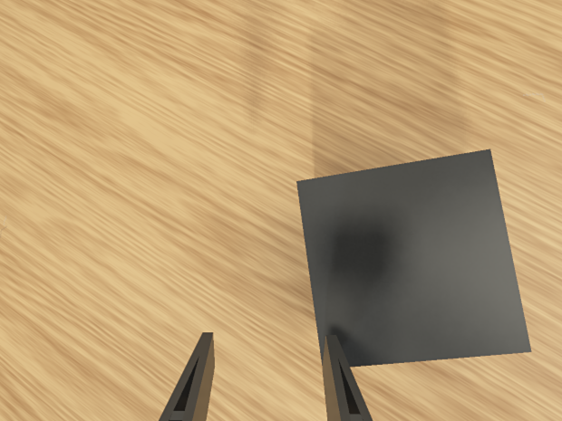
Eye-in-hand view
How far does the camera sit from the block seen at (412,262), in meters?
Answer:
About 0.116 meters.
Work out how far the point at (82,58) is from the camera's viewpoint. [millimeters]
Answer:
The camera is 211 millimeters from the point at (82,58).
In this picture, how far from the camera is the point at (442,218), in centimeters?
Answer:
Close to 11.6 centimeters.
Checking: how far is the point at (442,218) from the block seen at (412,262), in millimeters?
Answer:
roughly 15 millimeters
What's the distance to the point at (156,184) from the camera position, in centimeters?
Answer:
19.6 centimeters, roughly.
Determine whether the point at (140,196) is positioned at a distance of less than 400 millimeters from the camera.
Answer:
Yes.
